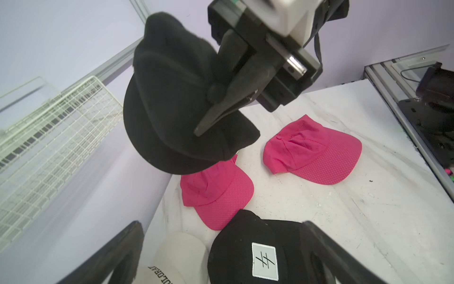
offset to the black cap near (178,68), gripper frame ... Left by 0.04 m, up by 0.08 m and forward by 0.07 m
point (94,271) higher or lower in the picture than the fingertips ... Lower
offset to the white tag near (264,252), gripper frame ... Right by 0.08 m, down by 0.23 m and forward by 0.12 m
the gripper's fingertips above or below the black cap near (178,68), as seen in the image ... Below
